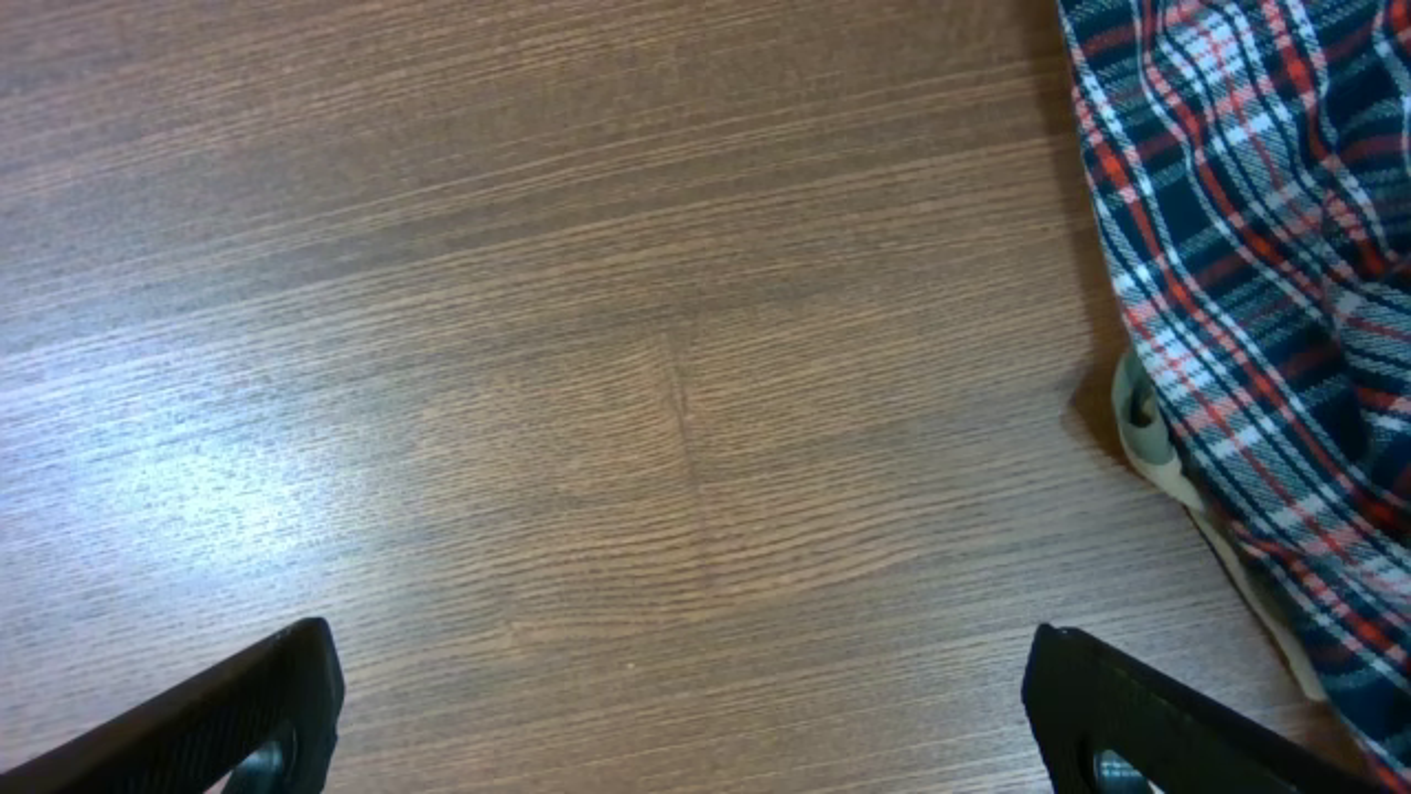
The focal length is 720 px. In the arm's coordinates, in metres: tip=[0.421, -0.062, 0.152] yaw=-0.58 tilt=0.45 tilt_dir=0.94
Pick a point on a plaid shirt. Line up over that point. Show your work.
Plaid shirt: at (1242, 98)
Spot straight below the gripper: (689, 505)
Error right in the image ≈ 0.189 m
Error up in the image ≈ 0.143 m
Image right, in the arm's axes = (cos(yaw), sin(yaw)) = (cos(-0.58), sin(-0.58)) = (0.836, -0.548)
Image up, in the arm's axes = (-sin(yaw), cos(yaw)) = (0.548, 0.836)
Move = error right × image right + error up × image up = 0.189 × (0.836, -0.548) + 0.143 × (0.548, 0.836) = (0.236, 0.016) m
Target = tip + move = (0.421, -0.062) + (0.236, 0.016) = (0.657, -0.046) m
Length of the move = √(0.236² + 0.016²) = 0.237 m
Already lined up (within 0.02 m)? 0.237 ≥ 0.02, so no
